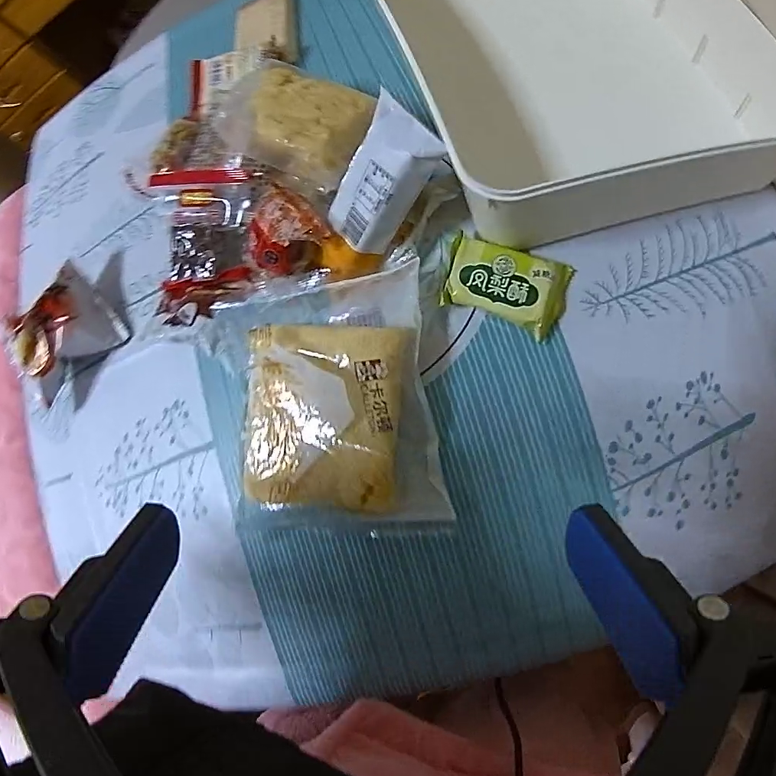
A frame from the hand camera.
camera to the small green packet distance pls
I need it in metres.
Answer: 0.263 meters
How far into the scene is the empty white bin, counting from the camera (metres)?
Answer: 0.285 meters
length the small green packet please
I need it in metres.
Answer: 0.073 meters
